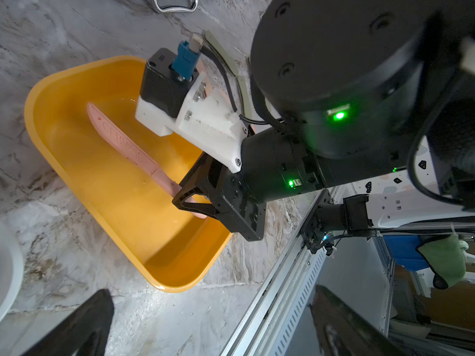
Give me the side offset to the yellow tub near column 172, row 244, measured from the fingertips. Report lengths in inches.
left by 2.2 in
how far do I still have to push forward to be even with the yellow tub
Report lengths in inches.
6.1 in
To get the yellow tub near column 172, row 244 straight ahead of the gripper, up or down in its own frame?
down
